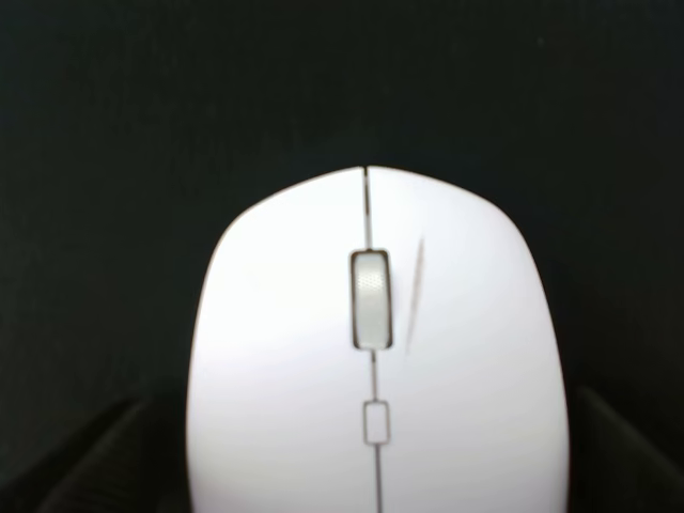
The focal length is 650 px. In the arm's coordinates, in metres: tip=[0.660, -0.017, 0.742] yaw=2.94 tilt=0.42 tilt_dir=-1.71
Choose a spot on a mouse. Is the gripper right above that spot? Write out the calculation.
Mouse: at (375, 364)
Where the gripper would land: (357, 419)
Offset right in the image ≈ 0.002 m
Offset up in the image ≈ 0.014 m
Image right, in the arm's axes = (cos(yaw), sin(yaw)) = (cos(2.94), sin(2.94)) = (-0.980, 0.200)
Image up, in the arm's axes = (-sin(yaw), cos(yaw)) = (-0.200, -0.980)
Move = offset right × image right + offset up × image up = 0.002 × (-0.980, 0.200) + 0.014 × (-0.200, -0.980) = (-0.005, -0.013) m
Target = tip + move = (0.660, -0.017) + (-0.005, -0.013) = (0.655, -0.030) m
Distance to move = √((-0.005)² + (-0.013)²) = 0.014 m
Lined up (within 0.02 m)? 0.014 < 0.02, so yes
